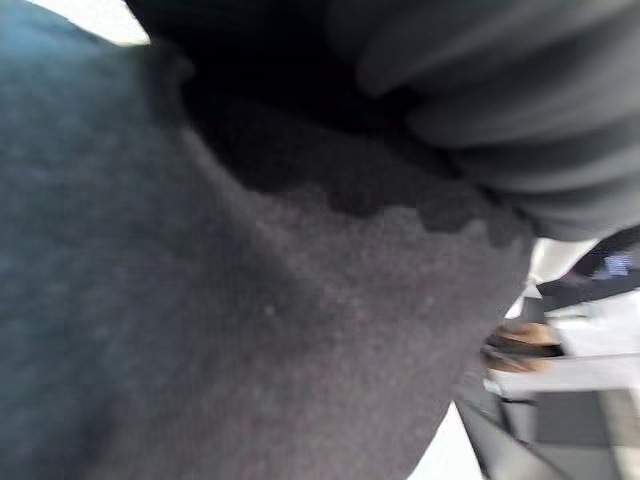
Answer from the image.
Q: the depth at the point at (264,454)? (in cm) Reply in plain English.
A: The range from the camera to the point at (264,454) is 9.3 cm.
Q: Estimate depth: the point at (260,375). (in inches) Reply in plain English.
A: The point at (260,375) has a depth from the camera of 3.6 in.
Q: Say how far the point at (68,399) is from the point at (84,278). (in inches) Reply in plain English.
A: Between the point at (68,399) and the point at (84,278), the distance is 1.2 in.
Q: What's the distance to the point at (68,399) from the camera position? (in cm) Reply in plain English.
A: From where the picture was taken, the point at (68,399) is about 7.6 cm away.
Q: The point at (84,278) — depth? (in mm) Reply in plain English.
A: The point at (84,278) lies at roughly 82 mm from the camera.
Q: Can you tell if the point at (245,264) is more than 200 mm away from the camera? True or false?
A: false
